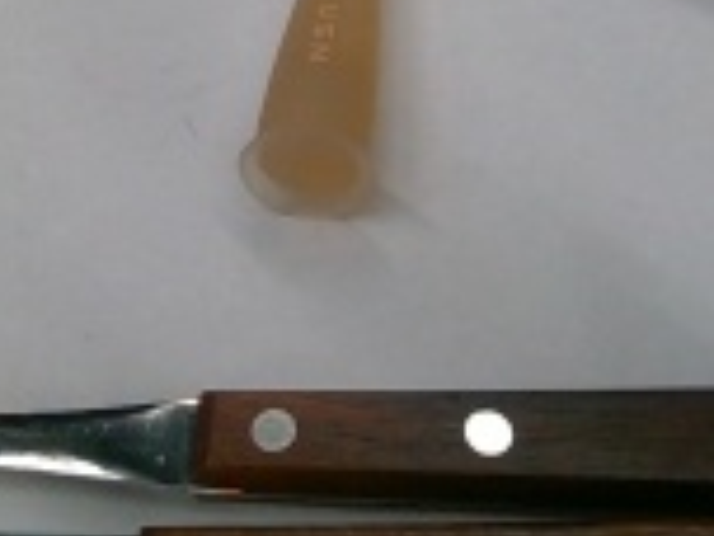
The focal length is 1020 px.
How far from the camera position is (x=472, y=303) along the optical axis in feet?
0.502

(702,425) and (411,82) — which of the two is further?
(411,82)

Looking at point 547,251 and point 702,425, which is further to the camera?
point 547,251

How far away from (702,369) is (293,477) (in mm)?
58

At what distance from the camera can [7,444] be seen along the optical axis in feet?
0.449

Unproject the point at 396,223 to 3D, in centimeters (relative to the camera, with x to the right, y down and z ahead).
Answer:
(0.6, -0.7, 16.1)

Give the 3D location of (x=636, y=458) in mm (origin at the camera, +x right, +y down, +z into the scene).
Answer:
(33, 22, 131)

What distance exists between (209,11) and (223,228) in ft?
0.168

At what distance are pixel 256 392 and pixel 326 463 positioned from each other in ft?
0.042

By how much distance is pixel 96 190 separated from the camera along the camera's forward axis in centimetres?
16.5

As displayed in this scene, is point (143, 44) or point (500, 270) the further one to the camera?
point (143, 44)

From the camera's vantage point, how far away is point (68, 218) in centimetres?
16.2

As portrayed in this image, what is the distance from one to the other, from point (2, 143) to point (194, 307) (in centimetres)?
5.0

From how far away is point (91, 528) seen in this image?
0.133m

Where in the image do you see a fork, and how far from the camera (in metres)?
[349, 439], 0.132 metres

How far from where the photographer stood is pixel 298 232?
0.160m

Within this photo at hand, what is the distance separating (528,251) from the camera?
0.520 ft

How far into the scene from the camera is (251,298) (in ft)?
0.503
